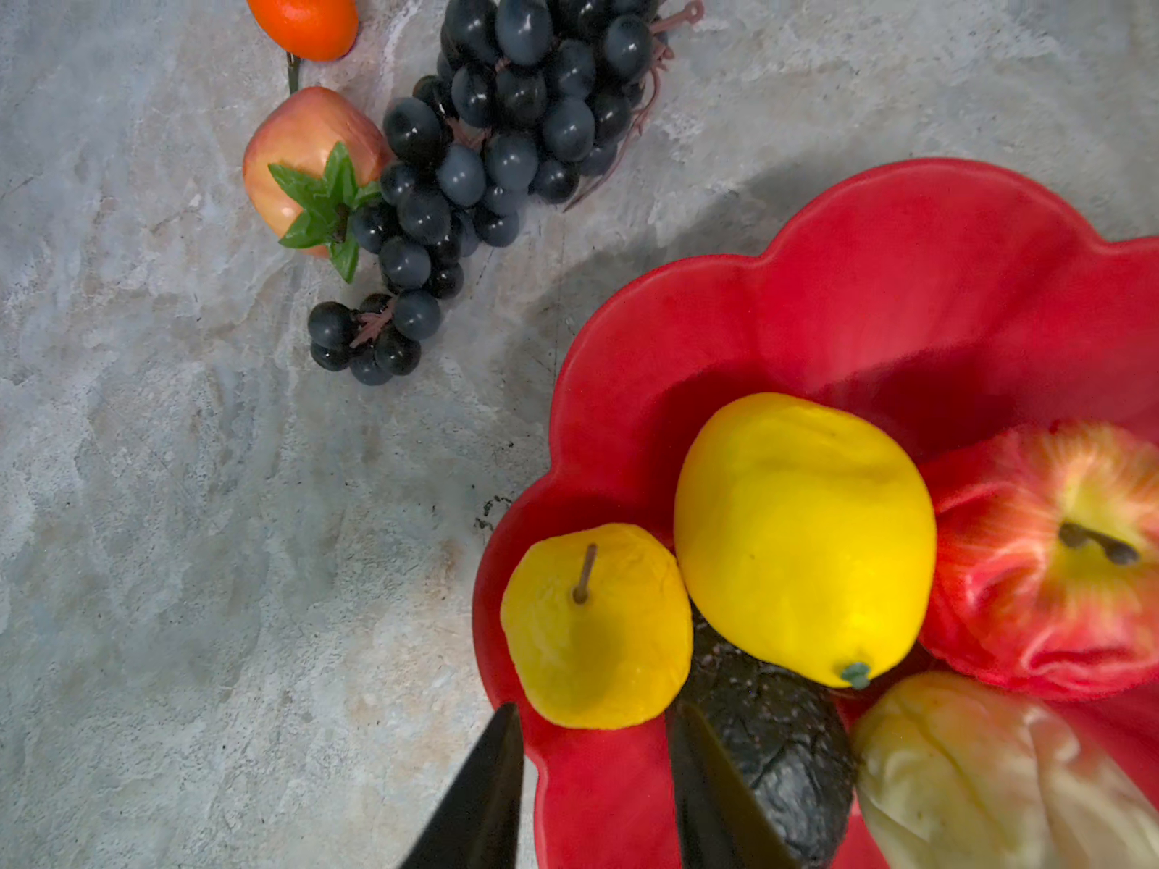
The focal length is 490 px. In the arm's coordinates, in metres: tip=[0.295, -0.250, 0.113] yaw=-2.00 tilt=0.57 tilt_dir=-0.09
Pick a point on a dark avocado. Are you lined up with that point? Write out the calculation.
Dark avocado: pixel (776, 744)
Spot straight below the gripper: (615, 670)
Offset right in the image ≈ 0.041 m
Offset up in the image ≈ -0.023 m
Image right, in the arm's axes = (cos(yaw), sin(yaw)) = (cos(-2.00), sin(-2.00)) = (-0.416, -0.909)
Image up, in the arm's axes = (-sin(yaw), cos(yaw)) = (0.909, -0.416)
Move = offset right · image right + offset up · image up = 0.041 · (-0.416, -0.909) + (-0.023) · (0.909, -0.416) = (-0.038, -0.028) m
New position = tip + move = (0.295, -0.250) + (-0.038, -0.028) = (0.257, -0.278) m
Distance to move = √((-0.038)² + (-0.028)²) = 0.047 m
Lined up (within 0.02 m)? 0.047 ≥ 0.02, so no
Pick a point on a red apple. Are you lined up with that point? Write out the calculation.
Red apple: pixel (1075, 556)
Spot straight below the gripper: (615, 670)
Offset right in the image ≈ 0.105 m
Offset up in the image ≈ 0.028 m
Image right, in the arm's axes = (cos(yaw), sin(yaw)) = (cos(-2.00), sin(-2.00)) = (-0.416, -0.909)
Image up, in the arm's axes = (-sin(yaw), cos(yaw)) = (0.909, -0.416)
Move = offset right · image right + offset up · image up = 0.105 · (-0.416, -0.909) + 0.028 · (0.909, -0.416) = (-0.018, -0.107) m
New position = tip + move = (0.295, -0.250) + (-0.018, -0.107) = (0.277, -0.357) m
Distance to move = √((-0.018)² + (-0.107)²) = 0.109 m
Lined up (within 0.02 m)? 0.109 ≥ 0.02, so no
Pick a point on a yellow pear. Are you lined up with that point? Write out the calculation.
Yellow pear: pixel (597, 631)
Spot straight below the gripper: (615, 670)
Offset right in the image ≈ -0.005 m
Offset up in the image ≈ 0.010 m
Image right, in the arm's axes = (cos(yaw), sin(yaw)) = (cos(-2.00), sin(-2.00)) = (-0.416, -0.909)
Image up, in the arm's axes = (-sin(yaw), cos(yaw)) = (0.909, -0.416)
Move = offset right · image right + offset up · image up = -0.005 · (-0.416, -0.909) + 0.010 · (0.909, -0.416) = (0.011, 0.000) m
New position = tip + move = (0.295, -0.250) + (0.011, 0.000) = (0.306, -0.250) m
Distance to move = √(0.011² + 0.000²) = 0.011 m
Lined up (within 0.02 m)? 0.011 < 0.02, so yes
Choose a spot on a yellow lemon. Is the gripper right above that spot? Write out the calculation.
Yellow lemon: pixel (803, 534)
Spot straight below the gripper: (615, 670)
Offset right in the image ≈ 0.045 m
Offset up in the image ≈ 0.033 m
Image right, in the arm's axes = (cos(yaw), sin(yaw)) = (cos(-2.00), sin(-2.00)) = (-0.416, -0.909)
Image up, in the arm's axes = (-sin(yaw), cos(yaw)) = (0.909, -0.416)
Move = offset right · image right + offset up · image up = 0.045 · (-0.416, -0.909) + 0.033 · (0.909, -0.416) = (0.011, -0.055) m
New position = tip + move = (0.295, -0.250) + (0.011, -0.055) = (0.306, -0.305) m
Distance to move = √(0.011² + (-0.055)²) = 0.056 m
Lined up (within 0.02 m)? 0.056 ≥ 0.02, so no
